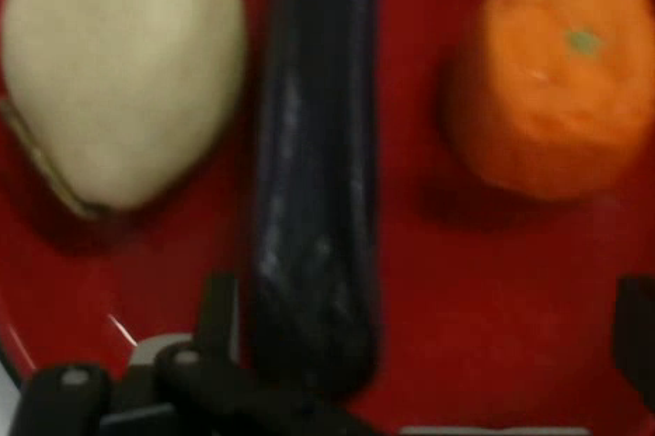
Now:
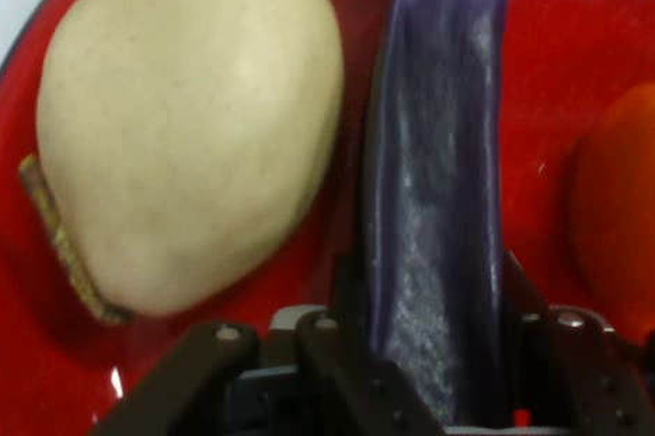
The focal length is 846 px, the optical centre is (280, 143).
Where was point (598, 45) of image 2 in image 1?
out of view
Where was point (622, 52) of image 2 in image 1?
out of view
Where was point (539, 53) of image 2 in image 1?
out of view
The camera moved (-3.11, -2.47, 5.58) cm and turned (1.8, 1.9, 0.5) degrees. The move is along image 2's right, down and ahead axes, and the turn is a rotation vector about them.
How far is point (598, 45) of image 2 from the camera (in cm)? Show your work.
Match in image 1: out of view, so can't triangulate
Estimated depth ~ 23.6 cm
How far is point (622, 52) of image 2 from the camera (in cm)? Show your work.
Match in image 1: out of view, so can't triangulate
Estimated depth ~ 23.5 cm
